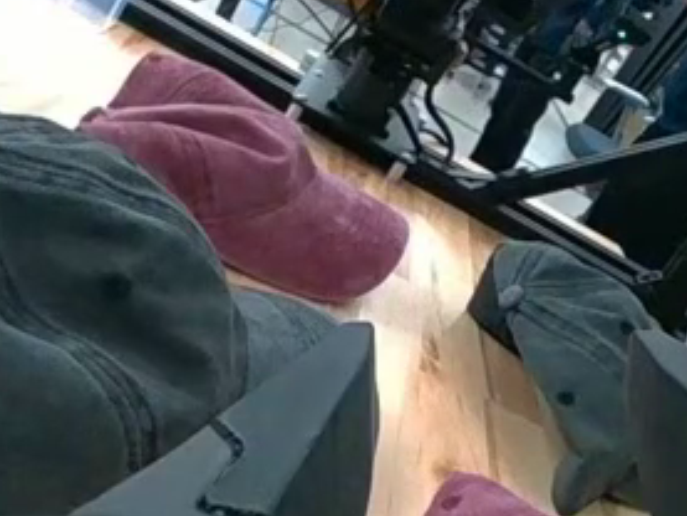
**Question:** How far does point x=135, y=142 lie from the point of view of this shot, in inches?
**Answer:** Depth: 19.1 inches.

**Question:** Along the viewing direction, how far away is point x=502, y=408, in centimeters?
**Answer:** About 53.1 centimeters from the camera.

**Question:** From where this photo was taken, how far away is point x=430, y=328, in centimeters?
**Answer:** Somewhere near 57.8 centimeters.

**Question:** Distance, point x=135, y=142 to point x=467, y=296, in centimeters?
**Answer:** 30.5 centimeters

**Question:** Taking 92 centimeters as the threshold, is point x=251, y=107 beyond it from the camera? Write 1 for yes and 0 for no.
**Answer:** 0

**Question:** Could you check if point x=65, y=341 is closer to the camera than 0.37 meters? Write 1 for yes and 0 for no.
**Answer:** 1

